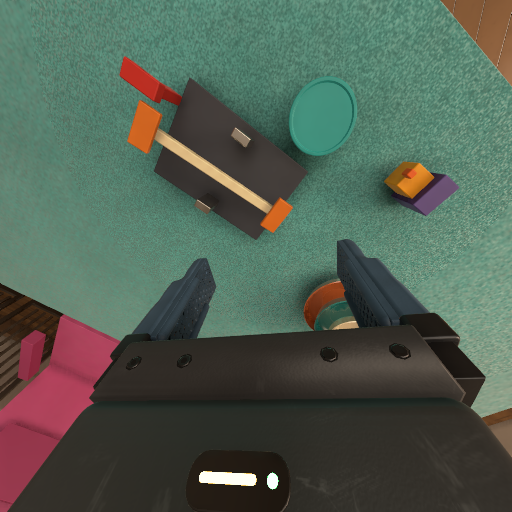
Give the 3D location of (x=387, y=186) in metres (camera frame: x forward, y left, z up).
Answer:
(0.408, -0.267, 0.141)

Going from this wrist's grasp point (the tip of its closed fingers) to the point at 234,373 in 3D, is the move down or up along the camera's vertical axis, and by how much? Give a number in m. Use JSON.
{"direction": "down", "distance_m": 0.025}

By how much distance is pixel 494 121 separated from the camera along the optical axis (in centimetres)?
34.5

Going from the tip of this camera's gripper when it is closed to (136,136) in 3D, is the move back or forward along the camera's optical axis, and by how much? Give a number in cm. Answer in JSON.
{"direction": "forward", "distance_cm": 14.0}

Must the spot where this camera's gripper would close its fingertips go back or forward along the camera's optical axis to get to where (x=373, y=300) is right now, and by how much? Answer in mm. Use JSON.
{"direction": "back", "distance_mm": 69}

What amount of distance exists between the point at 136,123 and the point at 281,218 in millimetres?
259

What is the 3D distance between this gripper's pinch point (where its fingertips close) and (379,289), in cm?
7.8

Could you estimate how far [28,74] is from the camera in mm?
381

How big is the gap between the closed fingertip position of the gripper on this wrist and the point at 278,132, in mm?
337

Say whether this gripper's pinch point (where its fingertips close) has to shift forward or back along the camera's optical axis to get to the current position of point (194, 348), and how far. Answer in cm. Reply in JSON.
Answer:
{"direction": "back", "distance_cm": 8.7}

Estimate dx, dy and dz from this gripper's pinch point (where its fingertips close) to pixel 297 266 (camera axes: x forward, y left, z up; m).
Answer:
(0.362, -0.095, -0.020)

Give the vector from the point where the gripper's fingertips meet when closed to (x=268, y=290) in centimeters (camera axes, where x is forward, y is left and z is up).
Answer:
(40.7, -2.3, -8.9)

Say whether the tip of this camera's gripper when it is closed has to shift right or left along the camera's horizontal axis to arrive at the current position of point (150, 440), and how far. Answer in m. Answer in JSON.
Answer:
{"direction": "left", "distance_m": 0.035}

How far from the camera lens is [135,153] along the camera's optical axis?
1.402 ft

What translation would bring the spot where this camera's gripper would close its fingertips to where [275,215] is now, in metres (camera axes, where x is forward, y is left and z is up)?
(0.208, -0.023, 0.080)

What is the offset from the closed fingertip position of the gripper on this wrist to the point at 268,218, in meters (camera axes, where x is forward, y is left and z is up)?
(0.211, -0.011, 0.075)

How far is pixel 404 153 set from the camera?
0.38m

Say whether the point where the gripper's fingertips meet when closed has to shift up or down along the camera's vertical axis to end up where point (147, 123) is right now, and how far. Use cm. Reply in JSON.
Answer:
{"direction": "up", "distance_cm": 19.5}
